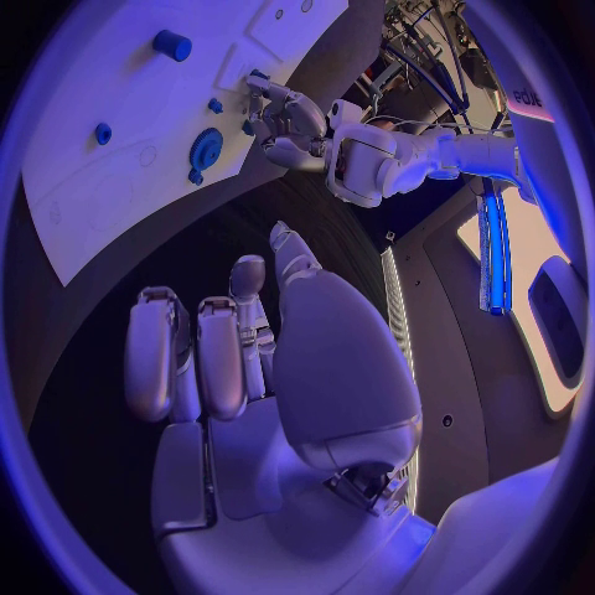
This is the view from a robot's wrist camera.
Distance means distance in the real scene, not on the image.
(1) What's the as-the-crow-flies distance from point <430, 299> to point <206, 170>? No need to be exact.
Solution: About 7 feet
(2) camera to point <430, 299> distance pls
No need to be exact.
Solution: About 5 feet
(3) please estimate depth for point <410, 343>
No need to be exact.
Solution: About 5 feet
